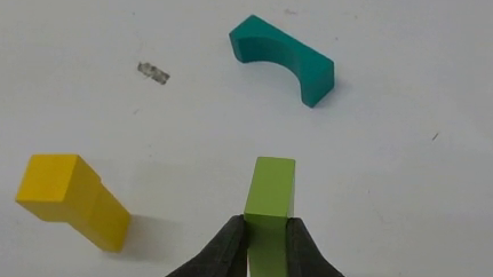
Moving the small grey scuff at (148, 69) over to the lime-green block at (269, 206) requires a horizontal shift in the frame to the right.
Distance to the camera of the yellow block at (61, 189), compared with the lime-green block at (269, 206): farther.
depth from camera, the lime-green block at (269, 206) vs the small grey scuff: closer
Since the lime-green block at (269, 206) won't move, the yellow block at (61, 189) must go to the right in the image to meet it.
